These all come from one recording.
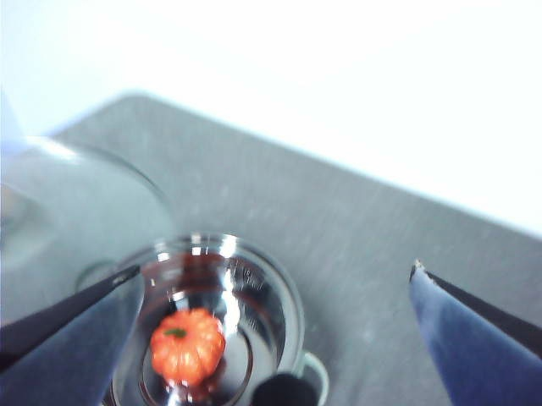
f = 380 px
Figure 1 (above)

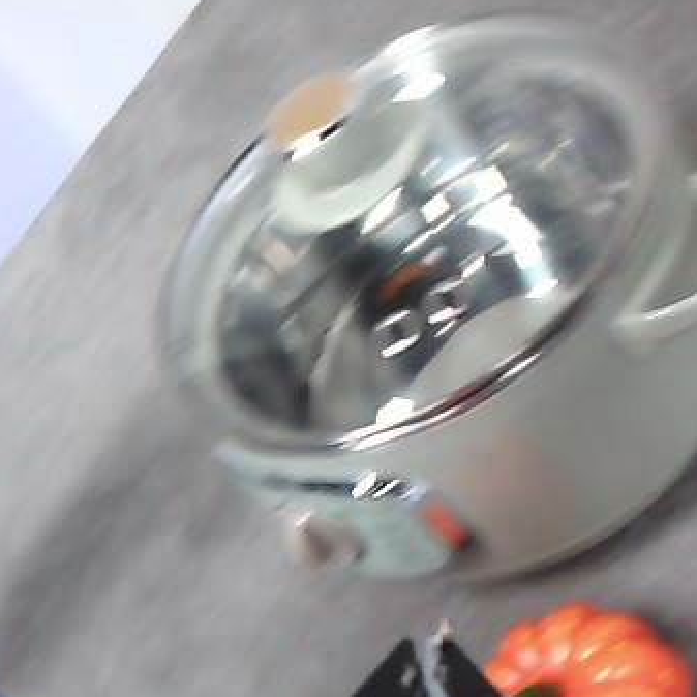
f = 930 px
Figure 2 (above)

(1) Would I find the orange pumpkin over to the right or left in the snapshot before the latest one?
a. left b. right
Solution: a
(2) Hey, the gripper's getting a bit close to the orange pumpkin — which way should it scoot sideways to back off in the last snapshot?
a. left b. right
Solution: a
